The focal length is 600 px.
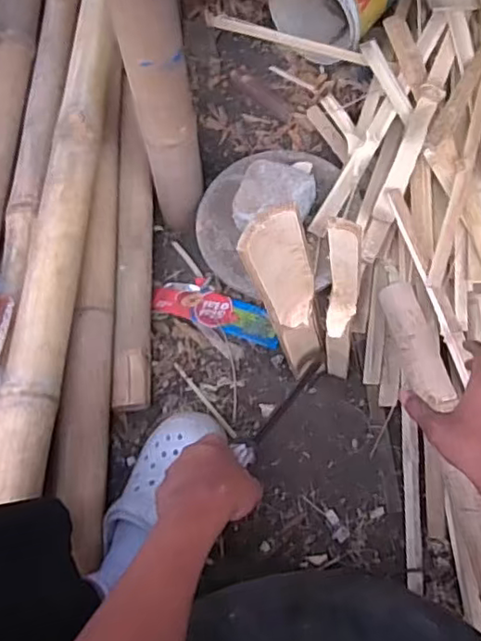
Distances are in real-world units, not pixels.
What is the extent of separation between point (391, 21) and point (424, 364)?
0.549 metres

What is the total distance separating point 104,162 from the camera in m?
0.863

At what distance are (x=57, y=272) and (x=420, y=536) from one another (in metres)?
0.570

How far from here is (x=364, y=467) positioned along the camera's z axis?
0.822 meters

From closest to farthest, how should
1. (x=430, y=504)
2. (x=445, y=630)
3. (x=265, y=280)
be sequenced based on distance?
1. (x=265, y=280)
2. (x=445, y=630)
3. (x=430, y=504)

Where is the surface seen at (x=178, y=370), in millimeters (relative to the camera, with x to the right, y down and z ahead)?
(-86, 70, 889)

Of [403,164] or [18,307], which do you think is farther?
[403,164]

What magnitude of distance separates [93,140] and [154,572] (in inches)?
23.26

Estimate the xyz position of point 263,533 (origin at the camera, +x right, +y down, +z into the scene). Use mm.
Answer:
(34, 272, 799)

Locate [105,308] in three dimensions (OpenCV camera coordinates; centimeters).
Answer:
(-18.1, -1.9, 83.7)

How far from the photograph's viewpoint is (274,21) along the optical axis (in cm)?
102.6

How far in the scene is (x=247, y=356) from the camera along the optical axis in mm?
888

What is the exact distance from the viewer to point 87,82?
83.5 cm

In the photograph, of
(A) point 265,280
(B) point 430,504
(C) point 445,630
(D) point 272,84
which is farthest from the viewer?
(D) point 272,84

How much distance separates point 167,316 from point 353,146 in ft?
1.264

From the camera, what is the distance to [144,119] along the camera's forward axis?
742mm

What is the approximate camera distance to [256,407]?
0.863 m

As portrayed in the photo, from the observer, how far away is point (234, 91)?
1.043 m

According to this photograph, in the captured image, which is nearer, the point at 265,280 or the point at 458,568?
the point at 265,280

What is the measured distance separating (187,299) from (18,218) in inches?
10.22

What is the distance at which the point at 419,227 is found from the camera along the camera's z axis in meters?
0.828

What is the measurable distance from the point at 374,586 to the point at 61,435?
403mm

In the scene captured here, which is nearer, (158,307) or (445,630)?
(445,630)
